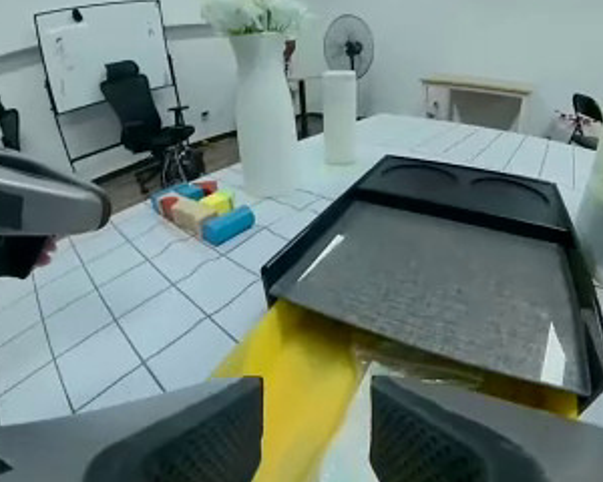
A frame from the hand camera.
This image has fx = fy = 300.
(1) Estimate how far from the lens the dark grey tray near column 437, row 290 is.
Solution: It's roughly 18.4 cm from the lens.
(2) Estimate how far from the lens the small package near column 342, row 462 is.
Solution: It's roughly 14.3 cm from the lens.
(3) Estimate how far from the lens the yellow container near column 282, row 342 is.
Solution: It's roughly 21.4 cm from the lens.
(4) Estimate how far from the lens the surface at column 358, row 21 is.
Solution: It's roughly 292.9 cm from the lens.
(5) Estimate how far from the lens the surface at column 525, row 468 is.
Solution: It's roughly 4.5 cm from the lens.
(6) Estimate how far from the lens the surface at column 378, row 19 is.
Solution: It's roughly 315.4 cm from the lens.
